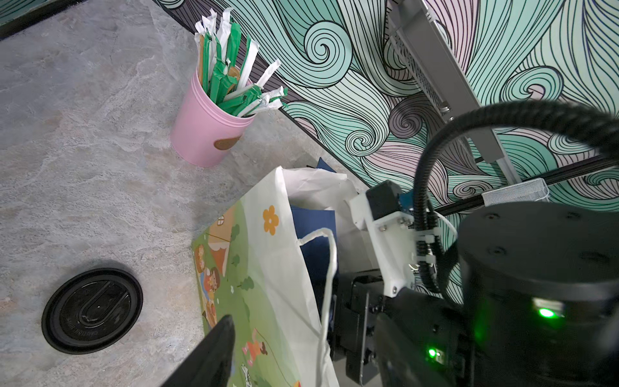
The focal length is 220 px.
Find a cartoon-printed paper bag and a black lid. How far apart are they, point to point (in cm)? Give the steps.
Cartoon-printed paper bag: pixel (252, 277), depth ≈ 22.4 cm
Black lid: pixel (91, 312), depth ≈ 25.3 cm
Difference in the image plane ≈ 20.2 cm
Depth difference = 25.3 − 22.4 = 2.9 cm
Total distance = √(difference in the image plane² + depth difference²) = √(20.2² + 2.9²) = 20.4 cm
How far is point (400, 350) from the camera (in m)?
0.071
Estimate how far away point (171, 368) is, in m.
0.303
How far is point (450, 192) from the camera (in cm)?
85.9
